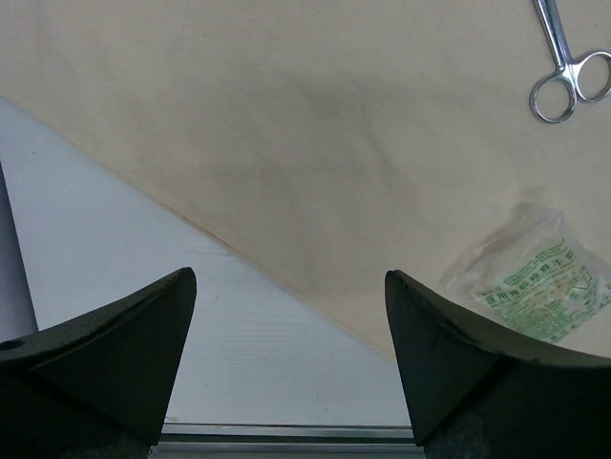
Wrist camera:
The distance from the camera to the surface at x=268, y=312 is 11.5 inches.
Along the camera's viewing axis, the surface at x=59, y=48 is 8.7 inches out.
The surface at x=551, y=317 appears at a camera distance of 10.6 inches.
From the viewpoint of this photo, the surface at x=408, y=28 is 8.9 inches away.
